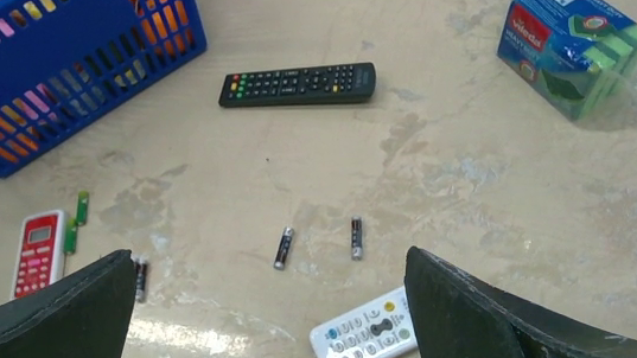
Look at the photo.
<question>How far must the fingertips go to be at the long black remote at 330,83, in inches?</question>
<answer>16.1 inches</answer>
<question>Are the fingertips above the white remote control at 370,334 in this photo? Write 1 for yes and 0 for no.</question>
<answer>1</answer>
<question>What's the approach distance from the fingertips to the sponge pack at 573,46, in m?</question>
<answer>0.294 metres</answer>
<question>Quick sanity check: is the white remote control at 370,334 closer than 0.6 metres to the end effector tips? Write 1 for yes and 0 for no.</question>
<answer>1</answer>
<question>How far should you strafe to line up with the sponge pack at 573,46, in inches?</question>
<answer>10.8 inches to the right</answer>
